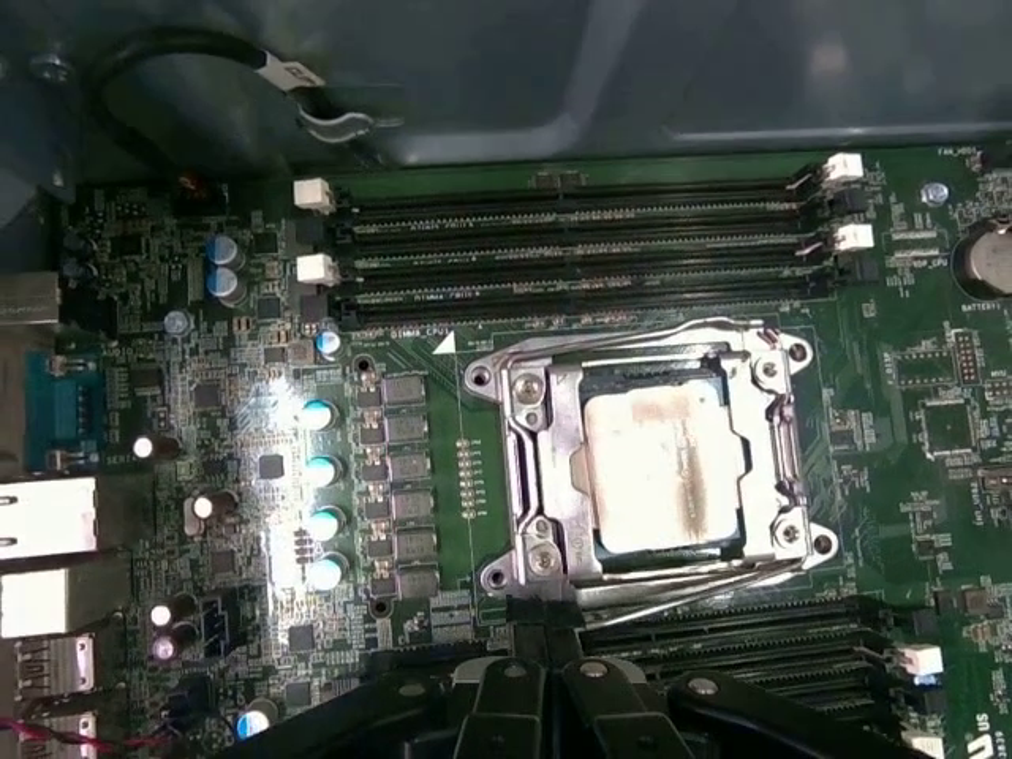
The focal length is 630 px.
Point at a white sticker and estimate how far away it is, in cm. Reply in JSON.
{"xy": [286, 75], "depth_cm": 14.0}
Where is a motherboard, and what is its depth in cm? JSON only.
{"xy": [690, 396], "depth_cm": 17.5}
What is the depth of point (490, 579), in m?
0.174
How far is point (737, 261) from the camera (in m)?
0.187
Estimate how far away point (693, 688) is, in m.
0.108
